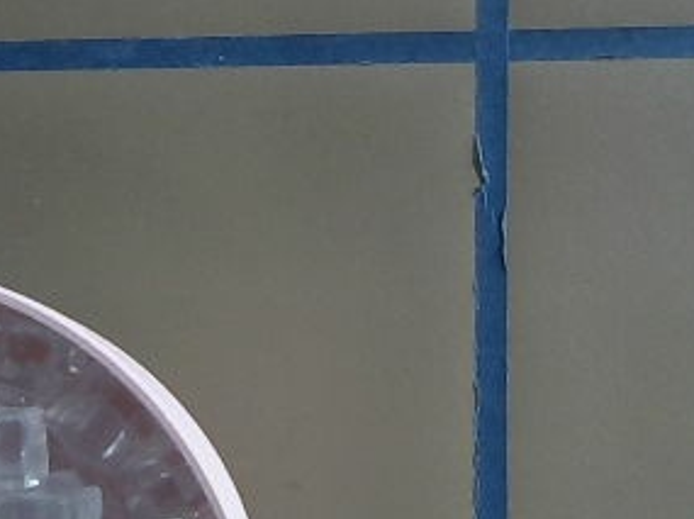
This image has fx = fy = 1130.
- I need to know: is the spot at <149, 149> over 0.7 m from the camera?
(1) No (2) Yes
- 1
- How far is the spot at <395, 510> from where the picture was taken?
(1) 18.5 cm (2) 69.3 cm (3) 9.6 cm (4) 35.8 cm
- 4
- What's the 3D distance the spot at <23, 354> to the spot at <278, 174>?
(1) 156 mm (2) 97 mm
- 2
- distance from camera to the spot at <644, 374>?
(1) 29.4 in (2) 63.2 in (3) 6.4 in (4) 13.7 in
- 4
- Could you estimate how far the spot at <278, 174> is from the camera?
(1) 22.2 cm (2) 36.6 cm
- 2
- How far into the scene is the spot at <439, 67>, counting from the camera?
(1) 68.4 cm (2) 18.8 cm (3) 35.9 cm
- 3
